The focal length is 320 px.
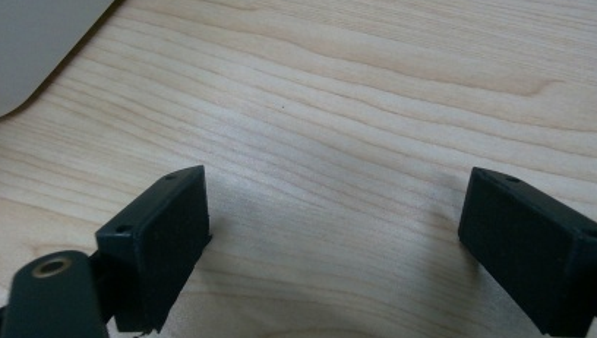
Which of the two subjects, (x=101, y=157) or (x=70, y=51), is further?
(x=70, y=51)

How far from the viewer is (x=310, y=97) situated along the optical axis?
12.6 centimetres

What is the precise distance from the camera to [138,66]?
0.447 ft

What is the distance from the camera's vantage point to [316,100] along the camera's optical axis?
4.95 inches

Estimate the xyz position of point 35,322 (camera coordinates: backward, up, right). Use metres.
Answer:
(-0.044, -0.021, -0.036)

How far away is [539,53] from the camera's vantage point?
0.14 metres

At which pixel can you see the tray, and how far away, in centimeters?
(37,46), 12.8 centimeters

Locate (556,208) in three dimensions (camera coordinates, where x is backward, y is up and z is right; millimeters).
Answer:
(-65, -8, 54)

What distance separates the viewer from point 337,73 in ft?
0.43

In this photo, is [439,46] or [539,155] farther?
[439,46]

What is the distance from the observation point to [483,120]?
0.393 ft

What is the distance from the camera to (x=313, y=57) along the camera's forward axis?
13.6 centimetres

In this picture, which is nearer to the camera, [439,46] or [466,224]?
[466,224]

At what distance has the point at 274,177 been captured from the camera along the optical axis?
110mm

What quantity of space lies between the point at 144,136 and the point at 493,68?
144 mm

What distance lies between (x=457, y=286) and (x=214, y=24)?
144mm

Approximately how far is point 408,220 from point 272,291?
0.05 meters

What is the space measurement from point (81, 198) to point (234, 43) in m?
0.09
